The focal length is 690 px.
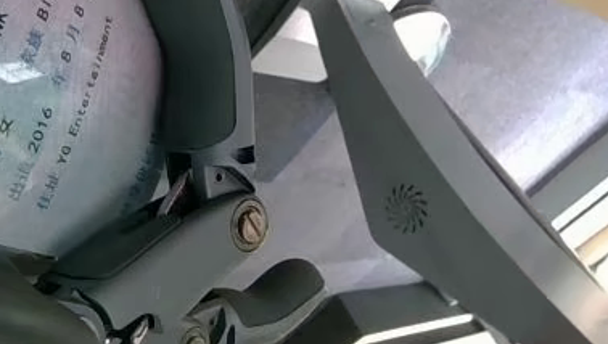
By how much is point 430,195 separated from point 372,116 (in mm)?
199

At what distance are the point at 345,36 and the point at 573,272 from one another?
2.016 ft

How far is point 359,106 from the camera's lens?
144.0 centimetres

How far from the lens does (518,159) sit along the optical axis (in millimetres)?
3235

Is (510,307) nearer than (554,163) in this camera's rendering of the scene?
Yes

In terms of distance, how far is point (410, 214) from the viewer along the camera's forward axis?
4.476ft

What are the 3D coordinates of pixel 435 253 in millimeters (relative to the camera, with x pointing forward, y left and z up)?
(1329, -231, -144)

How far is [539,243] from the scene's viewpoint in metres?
1.36

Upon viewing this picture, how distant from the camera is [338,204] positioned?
8.621 ft

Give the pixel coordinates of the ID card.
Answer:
(31, 12)

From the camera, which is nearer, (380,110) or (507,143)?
(380,110)

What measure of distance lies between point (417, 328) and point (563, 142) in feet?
3.93

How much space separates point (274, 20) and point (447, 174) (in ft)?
1.70

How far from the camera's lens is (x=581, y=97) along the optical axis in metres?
2.99

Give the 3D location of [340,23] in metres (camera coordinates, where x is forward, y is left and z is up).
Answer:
(1.466, -0.073, 0.315)

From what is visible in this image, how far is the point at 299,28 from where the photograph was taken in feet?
5.14

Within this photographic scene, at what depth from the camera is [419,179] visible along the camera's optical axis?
1.35 m
